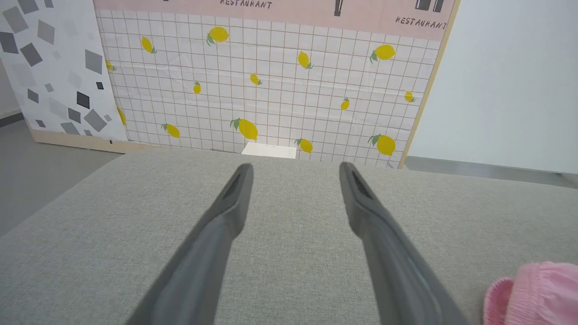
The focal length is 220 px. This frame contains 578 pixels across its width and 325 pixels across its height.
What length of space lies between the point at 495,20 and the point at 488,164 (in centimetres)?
70.7

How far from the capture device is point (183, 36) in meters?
0.781

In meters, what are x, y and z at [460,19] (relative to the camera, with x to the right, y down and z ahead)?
(0.690, -0.533, 0.841)

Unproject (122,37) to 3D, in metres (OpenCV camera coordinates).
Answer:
(-0.608, -0.429, 0.794)

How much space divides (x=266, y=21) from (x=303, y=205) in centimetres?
68.5

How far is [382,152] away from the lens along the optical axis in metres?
0.937

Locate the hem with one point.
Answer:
[532, 294]

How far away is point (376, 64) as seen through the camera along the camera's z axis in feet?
2.565

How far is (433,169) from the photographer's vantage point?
1.152m

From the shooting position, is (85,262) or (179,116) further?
(179,116)

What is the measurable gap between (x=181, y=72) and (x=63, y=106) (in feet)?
2.013

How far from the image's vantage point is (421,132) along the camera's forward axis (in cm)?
106.8

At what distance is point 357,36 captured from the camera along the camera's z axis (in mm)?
747

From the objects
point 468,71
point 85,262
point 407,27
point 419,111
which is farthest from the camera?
point 468,71

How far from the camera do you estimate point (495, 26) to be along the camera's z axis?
0.840m

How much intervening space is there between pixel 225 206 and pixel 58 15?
1.197 meters

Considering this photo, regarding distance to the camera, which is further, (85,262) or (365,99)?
(365,99)

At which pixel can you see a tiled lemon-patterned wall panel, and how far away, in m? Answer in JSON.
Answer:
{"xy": [271, 90], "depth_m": 0.853}

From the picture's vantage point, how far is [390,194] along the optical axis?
35.0 cm
